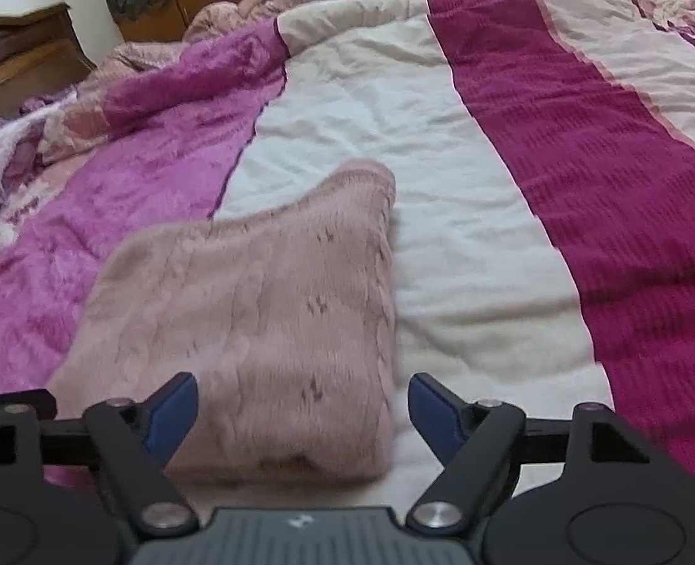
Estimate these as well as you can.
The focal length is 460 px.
1. Need the farther of the pink knit at x=258, y=334 and pixel x=72, y=236 from the camera.
pixel x=72, y=236
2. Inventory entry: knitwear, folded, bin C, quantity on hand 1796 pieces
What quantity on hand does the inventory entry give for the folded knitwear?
The entry gives a quantity of 1796 pieces.
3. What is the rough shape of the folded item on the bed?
Roughly rectangular, with one raised corner
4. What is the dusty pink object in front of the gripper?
It is a folded piece of knitted fabric, probably a garment.
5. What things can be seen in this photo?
A folded pink knit item, a bed cover with white, purple and magenta areas, some brown furniture at the back, and a dark gripper with blue pads.
6. What depth would a depth sensor at the camera report for pixel x=132, y=260, in millimeters? Roughly is fine. Just the number.
329
